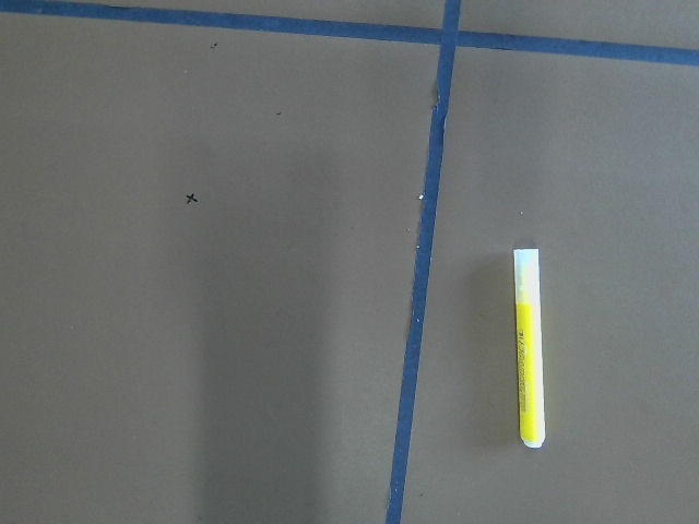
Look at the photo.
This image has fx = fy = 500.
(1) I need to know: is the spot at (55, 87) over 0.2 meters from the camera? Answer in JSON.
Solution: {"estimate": true}
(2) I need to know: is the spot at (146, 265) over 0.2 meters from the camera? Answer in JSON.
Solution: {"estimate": true}
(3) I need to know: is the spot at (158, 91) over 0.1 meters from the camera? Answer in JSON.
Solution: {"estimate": true}
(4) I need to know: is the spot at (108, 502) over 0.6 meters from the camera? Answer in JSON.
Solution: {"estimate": false}
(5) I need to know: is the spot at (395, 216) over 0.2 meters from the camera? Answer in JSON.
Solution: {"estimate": true}
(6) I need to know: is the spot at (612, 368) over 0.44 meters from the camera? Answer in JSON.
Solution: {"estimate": false}
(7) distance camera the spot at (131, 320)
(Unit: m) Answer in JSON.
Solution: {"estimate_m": 0.36}
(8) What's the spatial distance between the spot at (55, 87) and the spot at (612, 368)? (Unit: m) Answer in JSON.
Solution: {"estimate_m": 0.43}
